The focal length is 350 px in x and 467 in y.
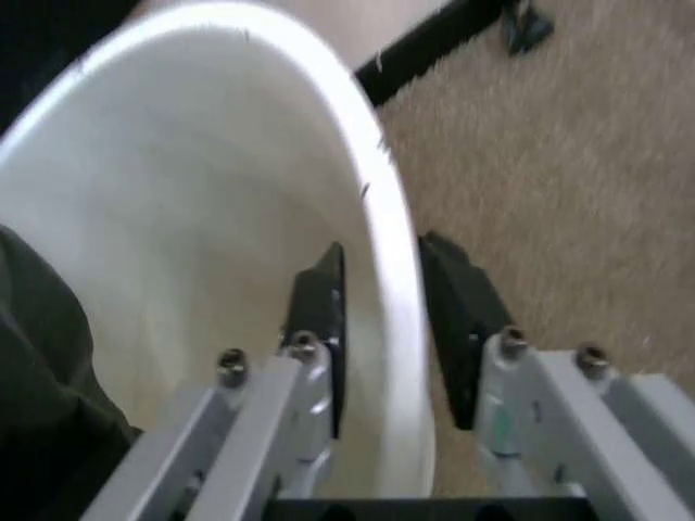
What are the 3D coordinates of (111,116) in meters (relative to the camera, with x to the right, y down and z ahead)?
(-0.107, -0.050, 0.162)

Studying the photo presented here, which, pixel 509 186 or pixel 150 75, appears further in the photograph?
pixel 509 186

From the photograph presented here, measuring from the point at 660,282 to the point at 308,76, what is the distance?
33.5 cm

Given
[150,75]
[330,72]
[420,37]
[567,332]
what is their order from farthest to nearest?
[420,37] → [567,332] → [150,75] → [330,72]

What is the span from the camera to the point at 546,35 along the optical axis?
0.394m

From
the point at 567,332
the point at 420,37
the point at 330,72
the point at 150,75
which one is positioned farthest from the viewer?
the point at 420,37

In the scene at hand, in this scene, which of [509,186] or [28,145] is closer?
[28,145]

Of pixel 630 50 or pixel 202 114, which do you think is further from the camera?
pixel 630 50

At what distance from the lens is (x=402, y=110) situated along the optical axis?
0.438 meters

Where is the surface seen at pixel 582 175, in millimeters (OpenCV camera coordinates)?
(235, -63, 339)

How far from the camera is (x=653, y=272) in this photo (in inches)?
11.62

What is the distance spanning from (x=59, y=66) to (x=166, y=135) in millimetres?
189

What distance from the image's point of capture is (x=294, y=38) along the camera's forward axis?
121mm

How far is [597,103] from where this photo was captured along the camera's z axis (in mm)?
354

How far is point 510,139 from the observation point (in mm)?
377

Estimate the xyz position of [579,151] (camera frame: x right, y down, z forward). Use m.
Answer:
(0.237, -0.083, 0.347)

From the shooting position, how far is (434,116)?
1.374ft

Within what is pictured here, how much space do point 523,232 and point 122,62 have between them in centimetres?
33.8

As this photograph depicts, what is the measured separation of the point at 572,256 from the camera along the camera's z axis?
0.322 meters

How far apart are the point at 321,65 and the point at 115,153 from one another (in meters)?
0.117

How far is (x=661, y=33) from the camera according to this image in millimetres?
351

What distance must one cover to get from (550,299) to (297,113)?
0.286 meters

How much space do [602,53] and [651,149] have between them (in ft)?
0.323
